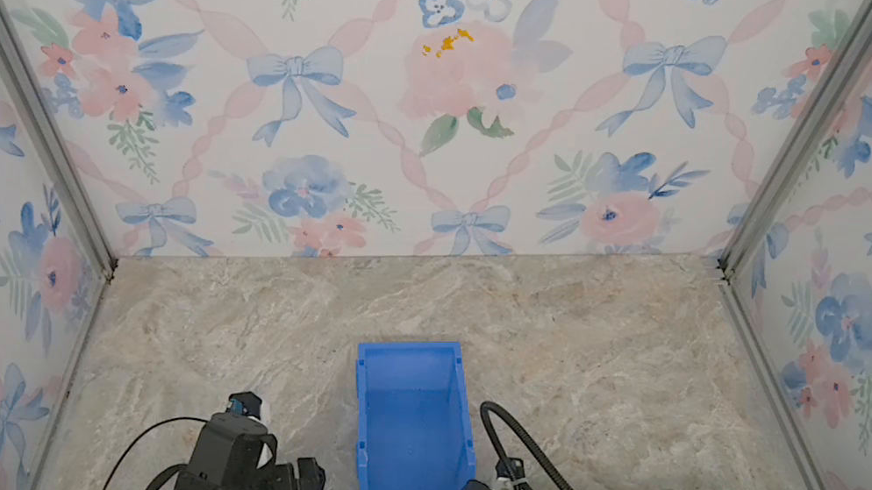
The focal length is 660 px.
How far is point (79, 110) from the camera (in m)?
1.019
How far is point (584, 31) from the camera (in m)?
0.931
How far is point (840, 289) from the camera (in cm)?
97.8
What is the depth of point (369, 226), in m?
1.204
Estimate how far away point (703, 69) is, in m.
0.969
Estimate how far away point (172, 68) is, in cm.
96.9
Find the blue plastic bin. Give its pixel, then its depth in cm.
(415, 444), 99.6 cm
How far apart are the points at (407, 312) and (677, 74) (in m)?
0.557
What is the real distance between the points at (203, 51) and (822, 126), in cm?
93.3
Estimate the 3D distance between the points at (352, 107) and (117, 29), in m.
0.349
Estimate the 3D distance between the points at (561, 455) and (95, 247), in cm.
89.3
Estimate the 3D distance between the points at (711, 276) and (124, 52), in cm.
106.8
